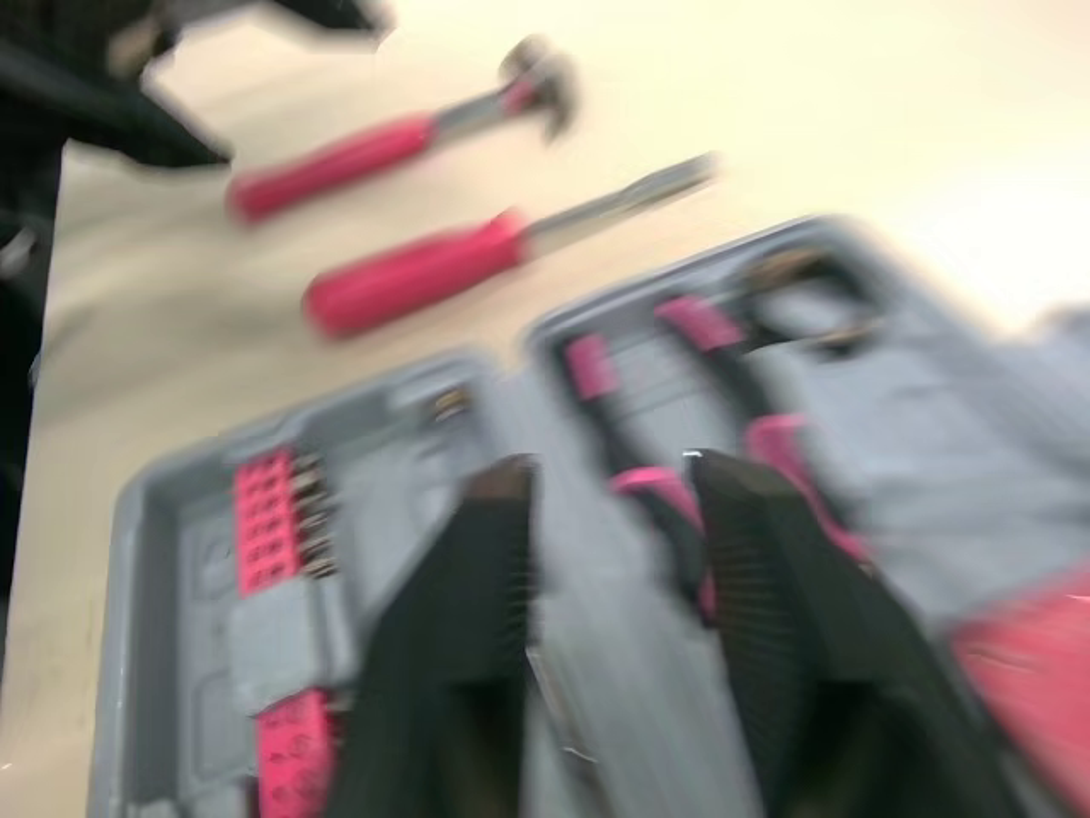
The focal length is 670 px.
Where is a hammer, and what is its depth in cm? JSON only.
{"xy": [535, 75], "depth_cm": 34.2}
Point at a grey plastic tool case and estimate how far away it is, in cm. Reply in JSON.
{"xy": [959, 460], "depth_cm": 16.9}
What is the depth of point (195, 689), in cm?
17.1
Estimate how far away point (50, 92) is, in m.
0.18
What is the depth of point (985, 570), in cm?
14.5
